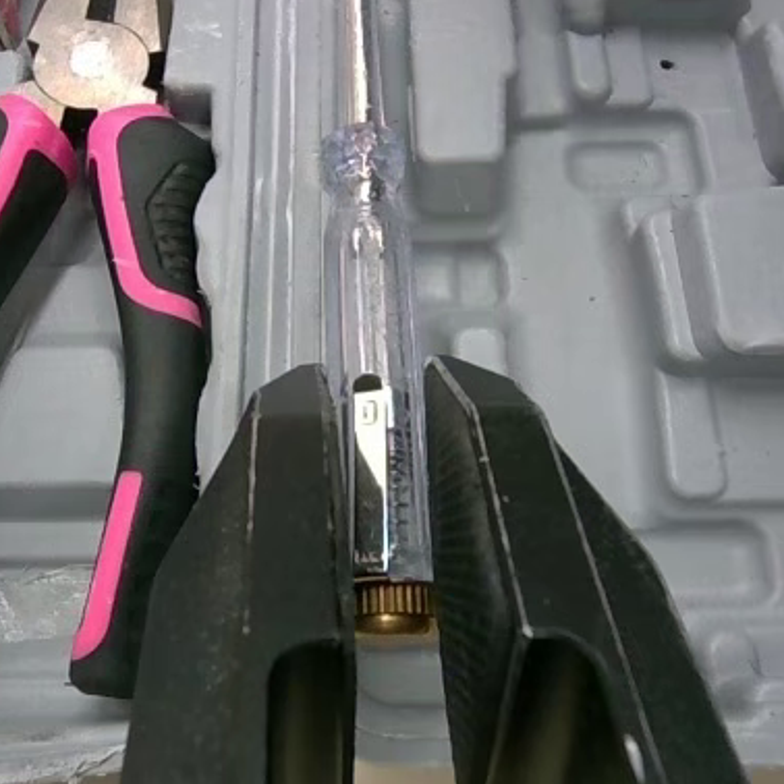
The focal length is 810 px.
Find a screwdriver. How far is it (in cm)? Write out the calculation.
Pixel: (366, 245)
Endpoints: (326, 276), (411, 272)
Apparent size = √((411 − 326)² + (276 − 272)²) = 85 px
True size ≈ 1.3 cm
Depth = focal length × true size / apparent size = 810 × 1.3 / 85 = 12.4 cm
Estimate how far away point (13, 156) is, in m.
0.141
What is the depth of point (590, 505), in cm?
7.0
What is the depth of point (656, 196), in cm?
15.4
